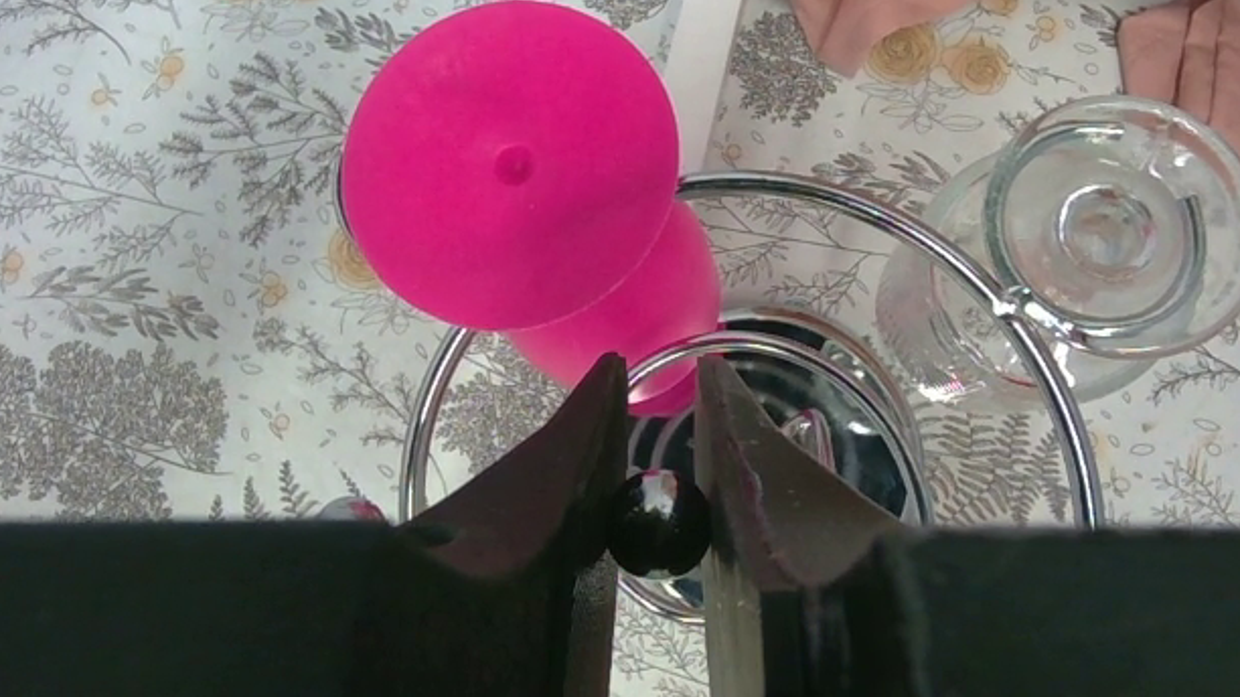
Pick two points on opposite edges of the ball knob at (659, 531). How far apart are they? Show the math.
Real size ≈ 1.3 cm
Opposite edges: (659, 471), (659, 578)
Size in pixels = 578 - 471 = 107 px
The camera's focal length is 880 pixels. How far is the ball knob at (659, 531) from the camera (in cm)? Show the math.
Depth = focal length × real size / size in pixels = 880 × 1.3 / 107 = 10.7 cm
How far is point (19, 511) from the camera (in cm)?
42.8
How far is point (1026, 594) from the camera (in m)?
0.032
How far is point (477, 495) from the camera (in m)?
0.086
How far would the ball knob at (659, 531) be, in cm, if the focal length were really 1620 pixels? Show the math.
Depth = focal length × real size / size in pixels = 1620 × 1.3 / 107 = 19.7 cm
